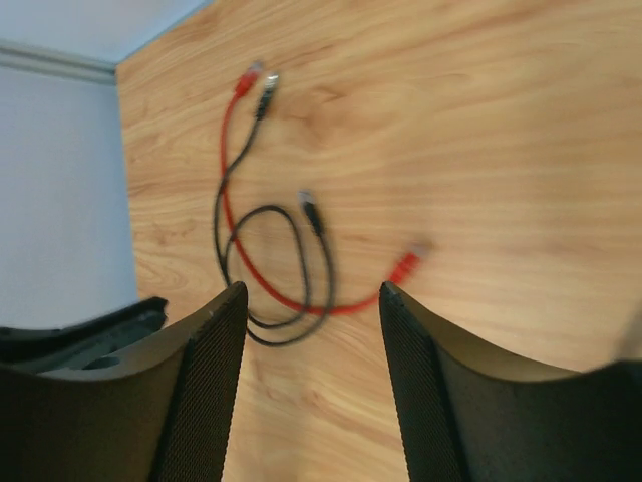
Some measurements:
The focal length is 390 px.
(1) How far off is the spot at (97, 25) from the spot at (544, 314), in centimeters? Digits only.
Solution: 60.6
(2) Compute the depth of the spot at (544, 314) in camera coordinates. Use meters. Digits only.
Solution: 0.243
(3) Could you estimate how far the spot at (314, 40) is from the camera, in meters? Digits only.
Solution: 0.342
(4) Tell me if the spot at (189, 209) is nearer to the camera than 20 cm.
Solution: nope
